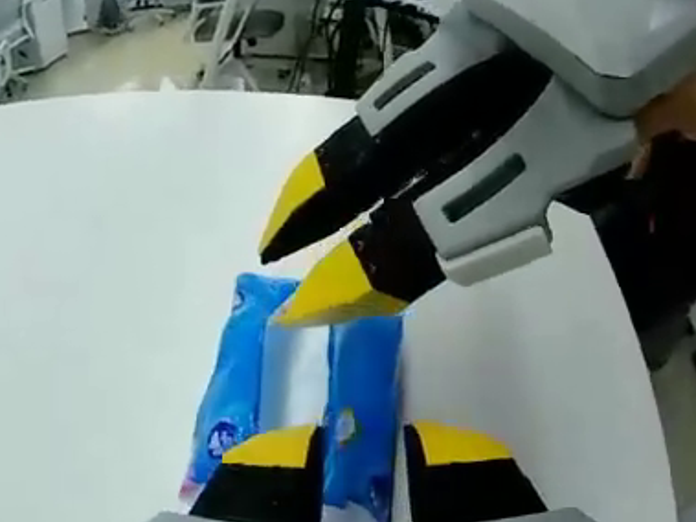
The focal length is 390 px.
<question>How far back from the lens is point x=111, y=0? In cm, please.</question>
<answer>Its depth is about 283.8 cm.</answer>
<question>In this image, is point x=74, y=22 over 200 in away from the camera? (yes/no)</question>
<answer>No.</answer>
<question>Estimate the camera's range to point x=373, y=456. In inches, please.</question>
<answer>The depth is 6.7 in.</answer>
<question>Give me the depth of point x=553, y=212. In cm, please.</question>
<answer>Somewhere near 35.8 cm.</answer>
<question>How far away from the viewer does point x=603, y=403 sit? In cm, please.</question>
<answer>It's about 22.5 cm away.</answer>
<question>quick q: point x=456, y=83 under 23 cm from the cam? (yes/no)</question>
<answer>Yes.</answer>
